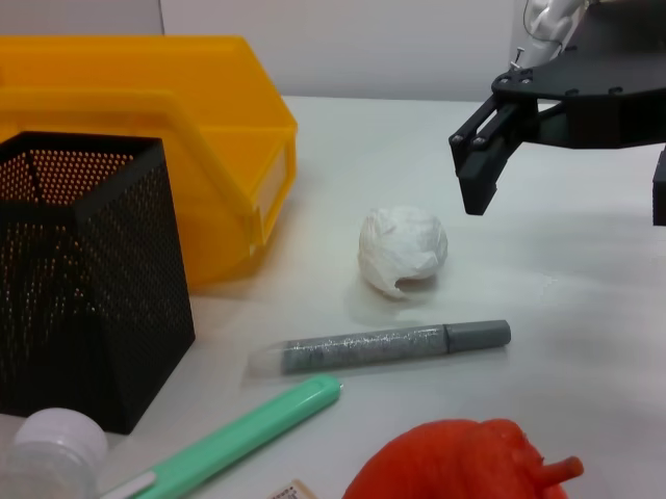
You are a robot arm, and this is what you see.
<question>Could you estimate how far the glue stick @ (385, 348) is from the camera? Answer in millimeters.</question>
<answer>308 millimeters</answer>
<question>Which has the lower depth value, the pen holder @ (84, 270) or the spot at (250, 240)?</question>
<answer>The pen holder @ (84, 270)</answer>
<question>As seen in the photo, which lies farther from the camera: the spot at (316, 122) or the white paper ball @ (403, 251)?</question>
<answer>The spot at (316, 122)</answer>
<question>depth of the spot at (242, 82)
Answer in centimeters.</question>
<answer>43.3 centimeters</answer>
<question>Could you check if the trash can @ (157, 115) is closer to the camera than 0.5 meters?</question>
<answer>Yes</answer>
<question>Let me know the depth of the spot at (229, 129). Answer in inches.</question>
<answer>17.7 inches</answer>
